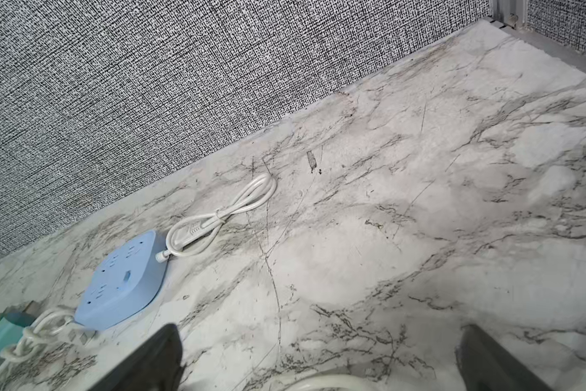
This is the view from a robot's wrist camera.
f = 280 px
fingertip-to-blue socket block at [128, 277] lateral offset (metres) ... 0.230 left
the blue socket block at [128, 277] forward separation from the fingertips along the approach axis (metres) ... 0.183
